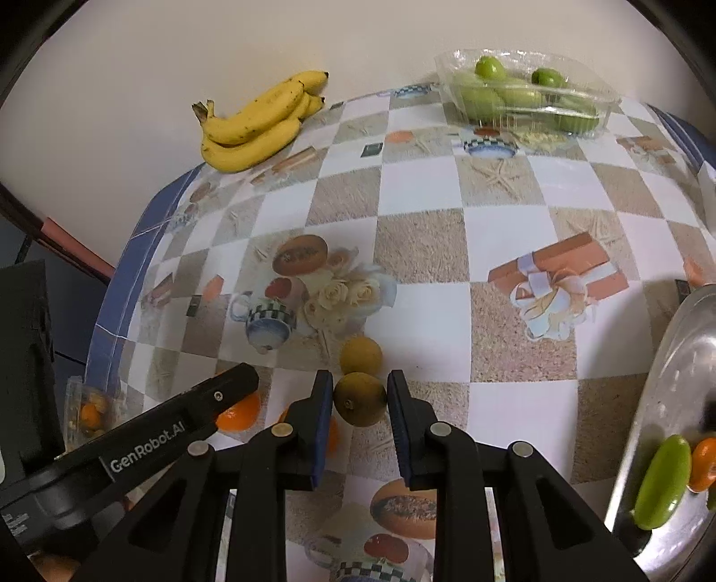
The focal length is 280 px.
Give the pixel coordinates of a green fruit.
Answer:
[658, 481]

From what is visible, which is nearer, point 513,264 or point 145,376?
point 513,264

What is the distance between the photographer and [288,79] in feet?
0.921

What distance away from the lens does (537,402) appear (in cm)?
12.1

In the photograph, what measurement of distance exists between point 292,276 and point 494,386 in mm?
167

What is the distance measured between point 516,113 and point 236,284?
31.9 centimetres

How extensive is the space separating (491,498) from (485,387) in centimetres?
6.2

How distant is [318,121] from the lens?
12.75 inches

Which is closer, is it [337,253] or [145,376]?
[337,253]

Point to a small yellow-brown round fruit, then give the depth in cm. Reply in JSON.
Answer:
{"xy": [361, 397], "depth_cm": 11.8}

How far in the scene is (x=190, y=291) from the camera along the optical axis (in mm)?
270

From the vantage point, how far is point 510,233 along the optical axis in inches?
6.36

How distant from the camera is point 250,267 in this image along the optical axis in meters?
0.241

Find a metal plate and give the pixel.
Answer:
[671,402]

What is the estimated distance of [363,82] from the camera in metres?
0.300

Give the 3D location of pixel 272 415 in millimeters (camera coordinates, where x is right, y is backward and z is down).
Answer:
(-59, -177, 76)

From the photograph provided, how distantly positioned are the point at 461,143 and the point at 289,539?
1.146 ft

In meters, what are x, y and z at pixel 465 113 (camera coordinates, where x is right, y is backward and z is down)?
(0.107, -0.205, -0.192)

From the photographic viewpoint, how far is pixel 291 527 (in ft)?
0.451

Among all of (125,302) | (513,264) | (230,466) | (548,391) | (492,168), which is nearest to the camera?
(230,466)
